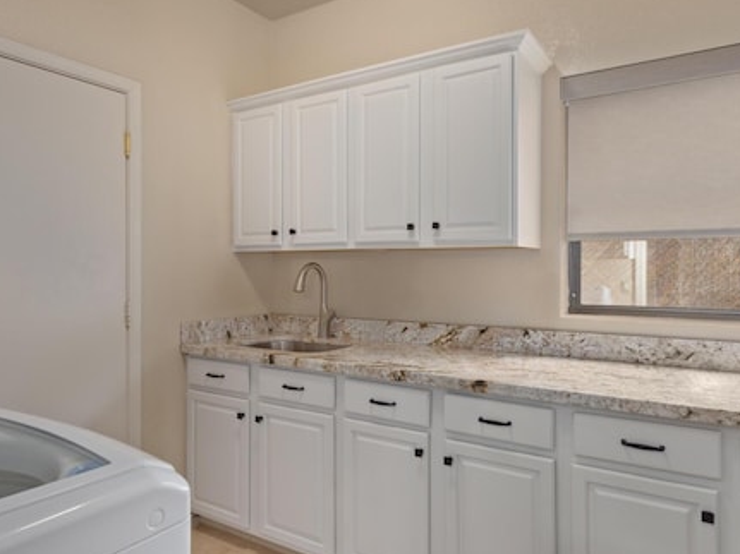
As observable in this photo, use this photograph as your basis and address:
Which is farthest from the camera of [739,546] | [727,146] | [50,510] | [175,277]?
[175,277]

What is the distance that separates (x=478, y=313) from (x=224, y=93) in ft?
6.05

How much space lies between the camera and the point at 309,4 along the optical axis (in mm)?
3117

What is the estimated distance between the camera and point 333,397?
7.31 ft

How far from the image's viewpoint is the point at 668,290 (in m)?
2.26

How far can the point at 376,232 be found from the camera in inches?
98.8

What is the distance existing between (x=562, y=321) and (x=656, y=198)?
0.63 metres

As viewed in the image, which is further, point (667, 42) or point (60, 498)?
point (667, 42)

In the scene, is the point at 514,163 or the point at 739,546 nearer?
the point at 739,546

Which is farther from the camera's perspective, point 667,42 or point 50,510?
point 667,42

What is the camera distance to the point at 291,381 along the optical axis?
7.63ft

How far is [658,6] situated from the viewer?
7.28 ft

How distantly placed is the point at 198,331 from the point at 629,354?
2033 mm

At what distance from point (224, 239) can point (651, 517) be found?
233cm

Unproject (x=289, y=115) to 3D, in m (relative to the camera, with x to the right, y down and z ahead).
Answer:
(-0.42, -0.84, 2.77)

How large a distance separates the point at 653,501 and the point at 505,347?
977 millimetres

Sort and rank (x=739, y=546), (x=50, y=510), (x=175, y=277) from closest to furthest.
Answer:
(x=50, y=510)
(x=739, y=546)
(x=175, y=277)

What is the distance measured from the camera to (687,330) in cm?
217

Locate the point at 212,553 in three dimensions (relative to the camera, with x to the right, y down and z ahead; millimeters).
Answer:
(-737, 1283, 2489)

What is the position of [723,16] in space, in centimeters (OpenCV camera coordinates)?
(135, -100, 210)

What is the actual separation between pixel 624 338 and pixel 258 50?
2568 mm

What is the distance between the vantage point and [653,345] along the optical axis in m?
2.19

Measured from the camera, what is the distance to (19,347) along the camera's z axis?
6.76ft
